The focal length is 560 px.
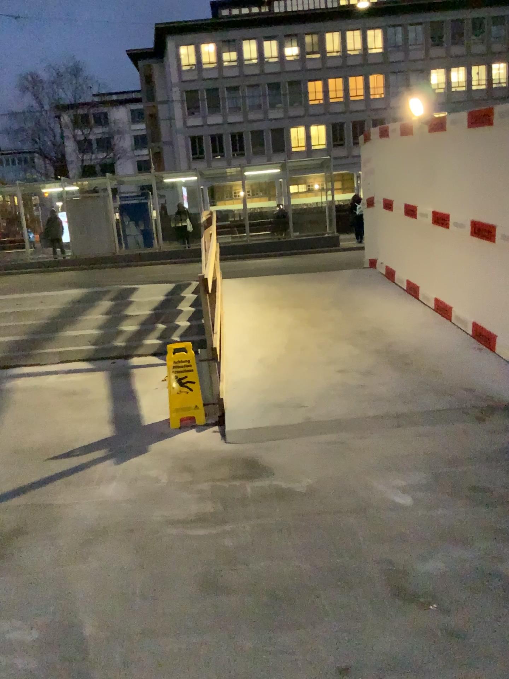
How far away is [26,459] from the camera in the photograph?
3881mm

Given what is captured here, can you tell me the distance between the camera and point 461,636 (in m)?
1.98

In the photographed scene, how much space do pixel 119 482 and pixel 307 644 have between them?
1701mm

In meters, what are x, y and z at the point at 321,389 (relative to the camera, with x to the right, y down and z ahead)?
(0.55, 0.47, 4.56)

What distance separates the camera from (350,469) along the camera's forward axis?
331 centimetres

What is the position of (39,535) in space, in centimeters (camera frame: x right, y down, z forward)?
(-108, 103, 285)

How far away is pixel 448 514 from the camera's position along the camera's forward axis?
2740 millimetres

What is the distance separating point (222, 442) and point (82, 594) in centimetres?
158

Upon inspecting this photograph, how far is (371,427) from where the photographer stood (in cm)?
387

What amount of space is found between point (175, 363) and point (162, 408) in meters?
0.48

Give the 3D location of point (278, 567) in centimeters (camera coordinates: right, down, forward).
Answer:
(11, 102, 243)

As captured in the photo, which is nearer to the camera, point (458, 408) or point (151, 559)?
point (151, 559)

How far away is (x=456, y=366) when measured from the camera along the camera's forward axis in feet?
15.9

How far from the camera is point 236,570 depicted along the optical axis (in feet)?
7.98

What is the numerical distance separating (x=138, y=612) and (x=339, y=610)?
0.79m

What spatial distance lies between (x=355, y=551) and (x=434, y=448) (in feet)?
3.99

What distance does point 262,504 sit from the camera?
118 inches

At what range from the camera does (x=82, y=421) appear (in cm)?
458

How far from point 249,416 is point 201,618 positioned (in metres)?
2.06
